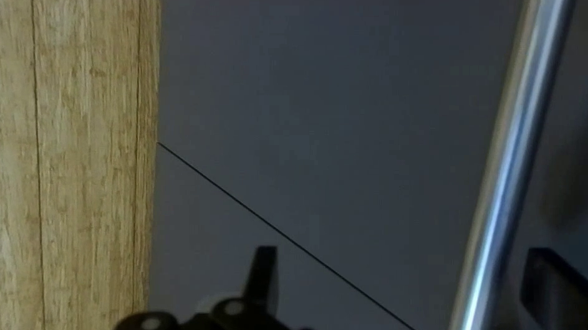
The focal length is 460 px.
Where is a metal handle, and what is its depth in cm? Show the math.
Position in the image: (496, 232)
Edge pixels: (485, 168), (527, 179)
Apparent size = sqrt((527 - 485)**2 + (179 - 168)**2) = 43 px
Actual size ~ 1.4 cm
Depth = focal length * actual size / apparent size = 460 * 1.4 / 43 = 15.0 cm
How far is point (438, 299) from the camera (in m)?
0.223
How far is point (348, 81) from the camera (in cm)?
27.4
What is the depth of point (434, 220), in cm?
22.3
